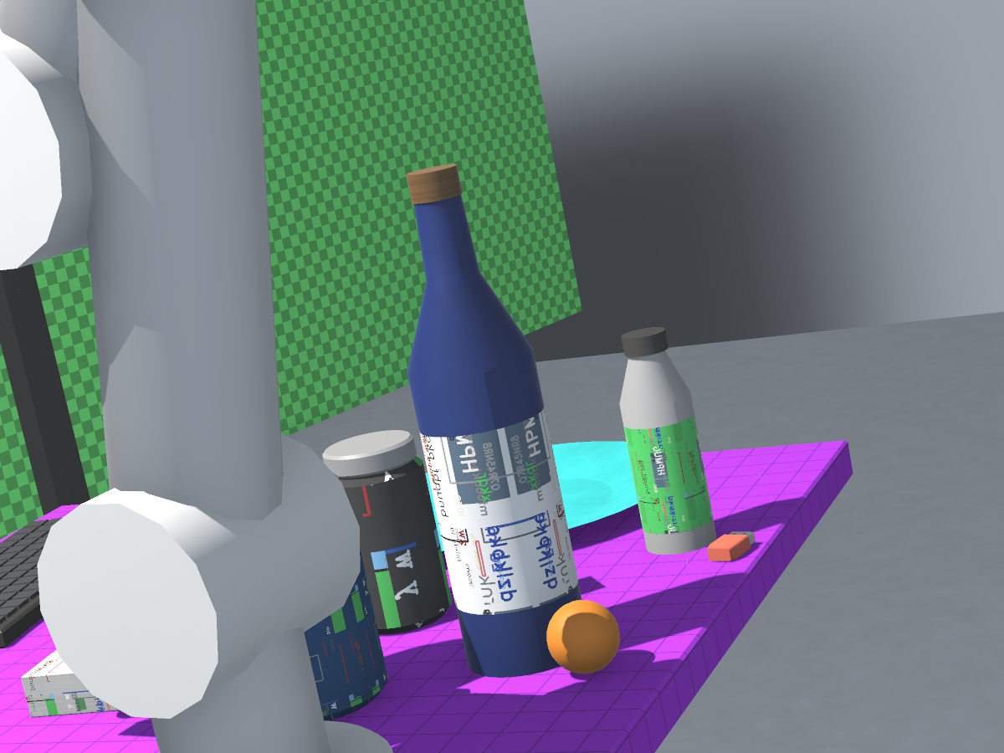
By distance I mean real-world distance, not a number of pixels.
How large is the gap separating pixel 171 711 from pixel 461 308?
314 mm

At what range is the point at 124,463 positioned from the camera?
3.028ft

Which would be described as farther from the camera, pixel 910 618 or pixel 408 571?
pixel 910 618

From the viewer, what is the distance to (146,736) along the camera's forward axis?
1.184 meters

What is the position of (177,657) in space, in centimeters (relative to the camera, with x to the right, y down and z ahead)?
(-15.1, 13.1, 91.4)

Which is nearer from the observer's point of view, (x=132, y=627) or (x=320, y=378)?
(x=132, y=627)

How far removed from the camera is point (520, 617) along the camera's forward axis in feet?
3.781

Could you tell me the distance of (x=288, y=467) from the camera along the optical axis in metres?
0.974

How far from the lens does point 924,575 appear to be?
12.085 feet

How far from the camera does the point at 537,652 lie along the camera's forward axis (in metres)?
1.158

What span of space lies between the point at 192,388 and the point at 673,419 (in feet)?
1.598

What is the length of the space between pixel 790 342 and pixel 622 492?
14.755 ft

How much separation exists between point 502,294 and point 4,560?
5216mm

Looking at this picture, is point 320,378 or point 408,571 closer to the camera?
point 408,571

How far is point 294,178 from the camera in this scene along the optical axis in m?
6.044

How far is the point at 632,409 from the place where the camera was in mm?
1317

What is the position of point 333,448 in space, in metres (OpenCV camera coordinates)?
(-0.111, 0.047, 1.289)

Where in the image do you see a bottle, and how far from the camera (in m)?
(485, 448), 1.132 m
